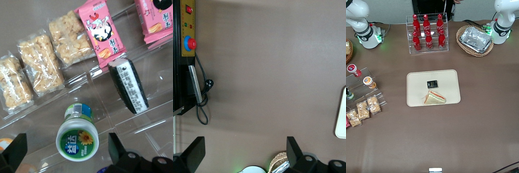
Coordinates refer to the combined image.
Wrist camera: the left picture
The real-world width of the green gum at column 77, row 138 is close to 5 centimeters.
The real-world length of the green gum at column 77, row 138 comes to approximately 9 centimeters.
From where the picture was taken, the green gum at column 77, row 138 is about 17 centimeters away.
